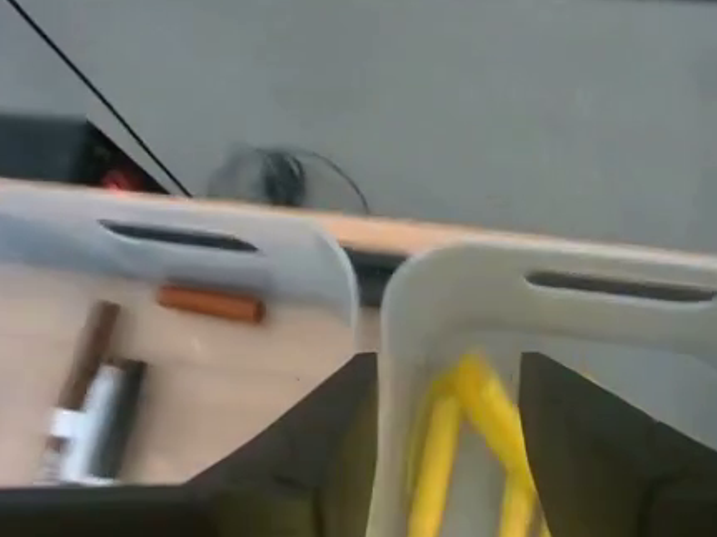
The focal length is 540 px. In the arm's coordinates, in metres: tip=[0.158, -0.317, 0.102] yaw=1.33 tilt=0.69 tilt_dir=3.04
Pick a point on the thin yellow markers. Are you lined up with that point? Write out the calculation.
Thin yellow markers: pixel (440, 439)
Where the gripper would land if lowered vertically: (458, 415)
Error right in the picture ≈ -0.007 m
Error up in the picture ≈ -0.009 m
Picture right, in the arm's axes = (cos(yaw), sin(yaw)) = (cos(1.33), sin(1.33)) = (0.238, 0.971)
Picture up, in the arm's axes = (-sin(yaw), cos(yaw)) = (-0.971, 0.238)
Move = error right × picture right + error up × picture up = -0.007 × (0.238, 0.971) + (-0.009) × (-0.971, 0.238) = (0.007, -0.009) m
New position = tip + move = (0.158, -0.317) + (0.007, -0.009) = (0.165, -0.326) m
Distance to move = √(0.007² + (-0.009)²) = 0.011 m
Lined up (within 0.02 m)? 0.011 < 0.02, so yes
